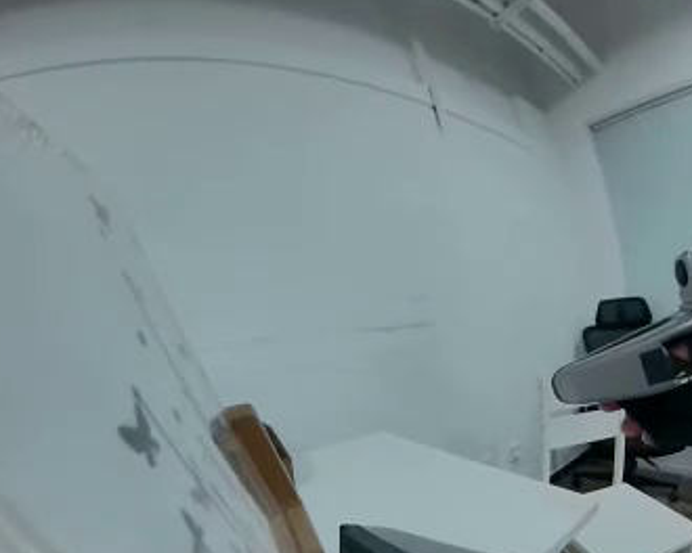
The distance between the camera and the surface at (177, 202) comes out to 92 cm.
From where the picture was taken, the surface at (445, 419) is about 123 cm away.
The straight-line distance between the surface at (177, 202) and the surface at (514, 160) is 193 cm.
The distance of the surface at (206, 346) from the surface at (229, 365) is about 9 cm.
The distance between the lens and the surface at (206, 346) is 85 cm.
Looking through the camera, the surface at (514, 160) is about 196 cm away.
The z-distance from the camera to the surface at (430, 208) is 144 cm.
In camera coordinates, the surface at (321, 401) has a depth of 98 cm.
